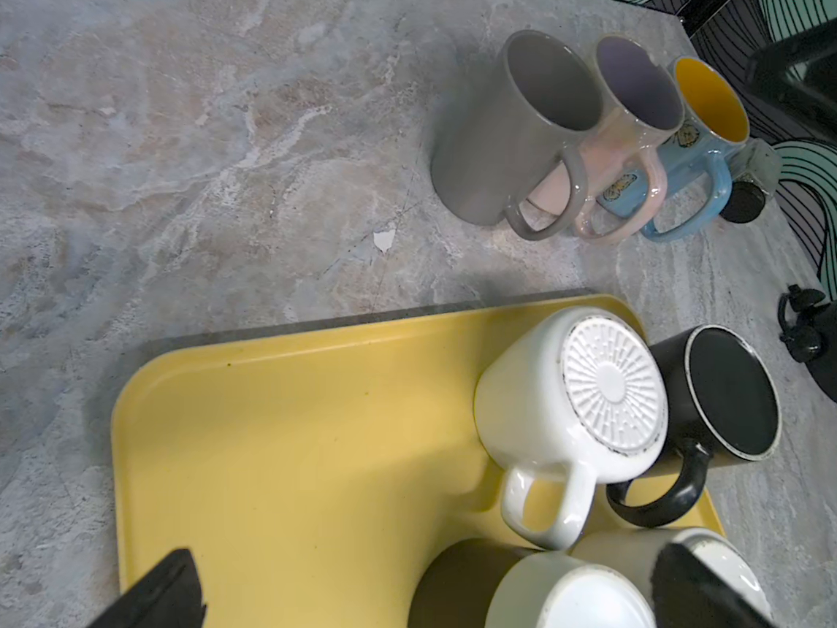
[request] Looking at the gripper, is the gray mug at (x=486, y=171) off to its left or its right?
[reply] For the gray mug at (x=486, y=171), it's right.
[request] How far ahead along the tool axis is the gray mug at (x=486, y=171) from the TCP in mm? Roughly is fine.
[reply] The gray mug at (x=486, y=171): 284 millimetres.
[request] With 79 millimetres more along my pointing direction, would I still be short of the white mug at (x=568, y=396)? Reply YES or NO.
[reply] YES
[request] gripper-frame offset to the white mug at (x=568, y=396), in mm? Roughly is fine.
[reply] It's 77 millimetres right, 74 millimetres down and 142 millimetres forward.
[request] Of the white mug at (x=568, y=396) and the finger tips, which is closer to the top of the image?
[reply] The white mug at (x=568, y=396) is nearer the top of the image than the finger tips.
